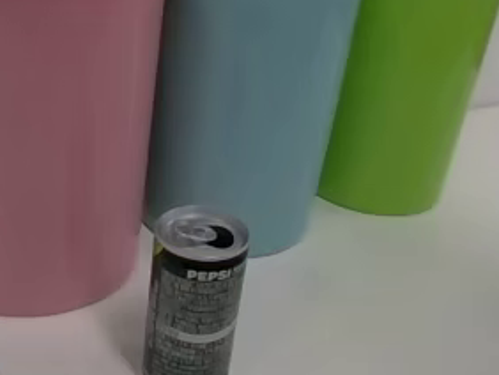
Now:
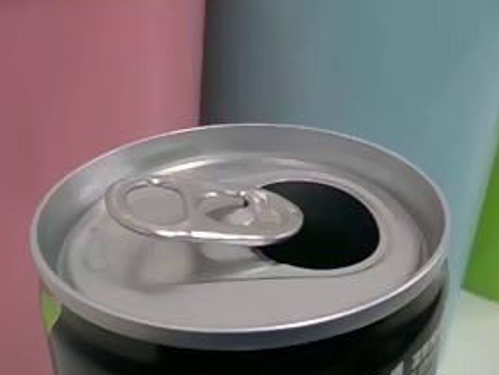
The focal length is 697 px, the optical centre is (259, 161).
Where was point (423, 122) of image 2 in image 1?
[285, 75]
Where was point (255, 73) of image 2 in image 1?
[191, 41]
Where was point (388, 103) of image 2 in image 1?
[265, 63]
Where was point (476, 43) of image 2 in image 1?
[316, 32]
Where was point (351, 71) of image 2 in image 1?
[244, 43]
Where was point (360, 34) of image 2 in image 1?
[249, 23]
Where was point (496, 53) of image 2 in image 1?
[329, 39]
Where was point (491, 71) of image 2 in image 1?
[326, 49]
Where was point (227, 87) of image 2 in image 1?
[174, 49]
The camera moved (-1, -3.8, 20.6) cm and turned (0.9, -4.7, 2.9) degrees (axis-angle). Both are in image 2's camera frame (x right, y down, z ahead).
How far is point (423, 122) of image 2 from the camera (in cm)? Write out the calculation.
Match in image 1: (285, 75)
Lens distortion: small
Without the rotation = (285, 75) rotated by (-0.9, 4.7, -2.9) degrees = (338, 83)
Disparity in x = 338 - 423 = -85 px
Pixels from centre = 338 - 259 = 79 px
Depth = (focal length * move right - pixels from centre * move ahead) / disparity = (697 * (-1) - 79 * 20.6) / (-85) = (-697 - 1627.4) / (-85) = -2324.4 / (-85) = 27.3 cm
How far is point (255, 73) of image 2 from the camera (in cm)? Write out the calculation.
Match in image 1: (191, 41)
Lens distortion: small
Without the rotation = (191, 41) rotated by (-0.9, 4.7, -2.9) degrees = (243, 55)
Disparity in y = 55 - 73 = -18 px
Pixels from centre = 55 - 161 = -106 px
Depth = (focal length * move down - pixels from centre * move ahead) / disparity = (697 * (-3.8) - (-106) * 20.6) / (-18) = (-2648.6 - (-2183.6)) / (-18) = -465 / (-18) = 25.8 cm
